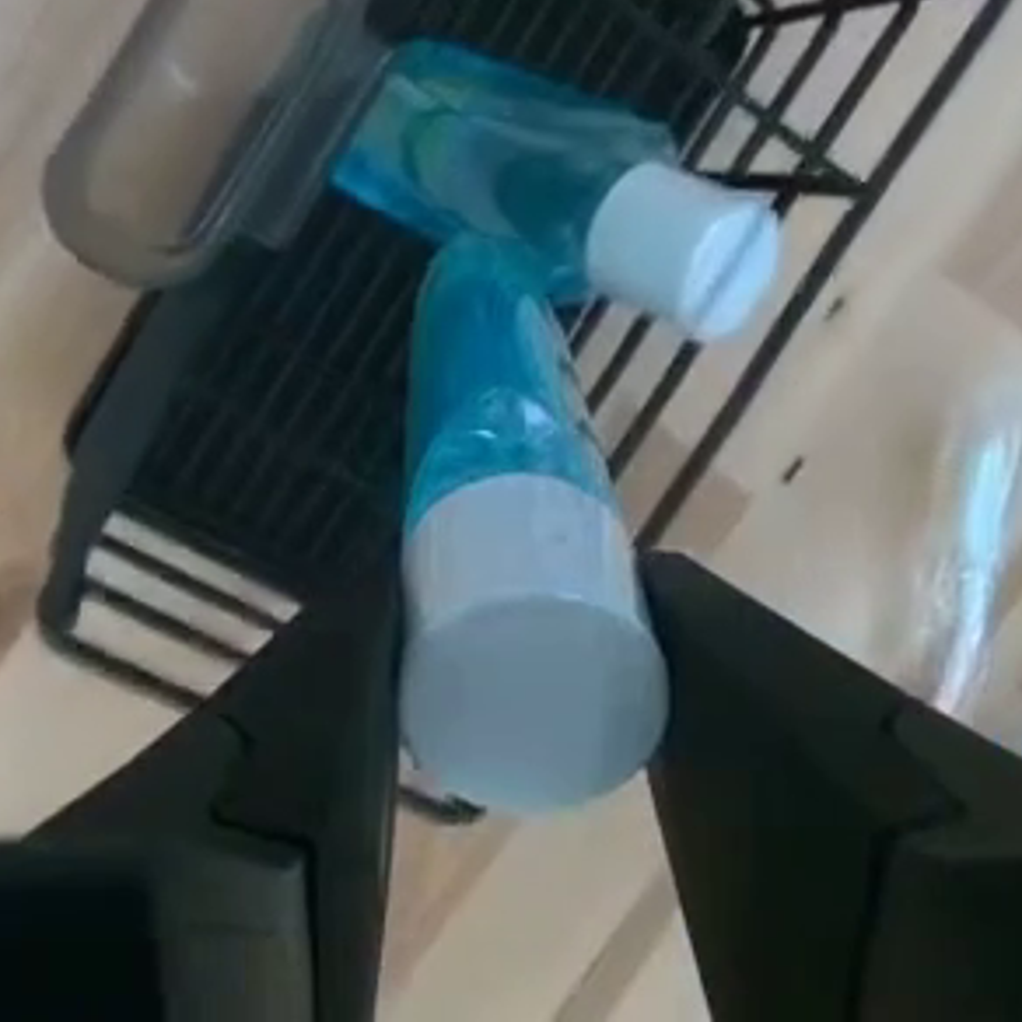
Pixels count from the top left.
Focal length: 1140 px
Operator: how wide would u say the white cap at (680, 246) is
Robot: 0.028 metres
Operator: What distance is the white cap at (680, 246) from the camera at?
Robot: 0.166 metres
